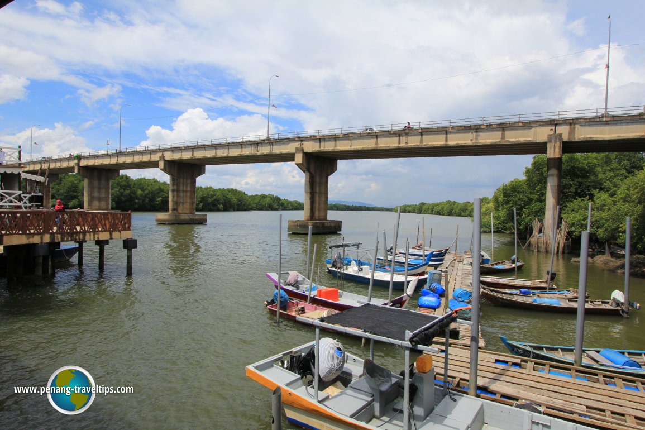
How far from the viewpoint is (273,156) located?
62.5 meters

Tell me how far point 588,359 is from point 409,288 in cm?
634

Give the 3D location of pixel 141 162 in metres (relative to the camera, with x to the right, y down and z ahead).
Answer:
(-36.63, -10.57, 76.50)

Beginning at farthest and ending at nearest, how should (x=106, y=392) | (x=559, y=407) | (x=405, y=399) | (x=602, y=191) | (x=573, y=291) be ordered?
(x=602, y=191)
(x=573, y=291)
(x=106, y=392)
(x=559, y=407)
(x=405, y=399)

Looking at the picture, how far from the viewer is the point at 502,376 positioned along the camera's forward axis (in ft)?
31.4

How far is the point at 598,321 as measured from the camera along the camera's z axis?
1780cm

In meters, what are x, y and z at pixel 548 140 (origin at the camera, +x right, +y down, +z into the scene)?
(22.76, -7.50, 38.03)

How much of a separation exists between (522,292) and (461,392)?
14526 millimetres

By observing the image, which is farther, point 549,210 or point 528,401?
point 549,210

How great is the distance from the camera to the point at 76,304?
17.8 m

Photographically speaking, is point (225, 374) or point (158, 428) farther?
point (225, 374)

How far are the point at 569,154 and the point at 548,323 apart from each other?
43219 mm

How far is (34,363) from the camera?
11547 millimetres

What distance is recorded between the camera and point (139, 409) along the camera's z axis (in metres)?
9.41

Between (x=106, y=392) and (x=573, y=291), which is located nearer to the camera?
(x=106, y=392)

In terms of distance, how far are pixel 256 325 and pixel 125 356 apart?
496cm

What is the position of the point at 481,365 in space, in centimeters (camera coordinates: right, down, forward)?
(429, 408, 1023)

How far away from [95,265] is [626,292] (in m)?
32.7

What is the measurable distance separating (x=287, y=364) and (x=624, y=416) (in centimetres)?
732

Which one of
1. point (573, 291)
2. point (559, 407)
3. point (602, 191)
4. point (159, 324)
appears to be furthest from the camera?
point (602, 191)

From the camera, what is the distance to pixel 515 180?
6128cm

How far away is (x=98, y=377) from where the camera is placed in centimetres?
1090

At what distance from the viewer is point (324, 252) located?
3931cm
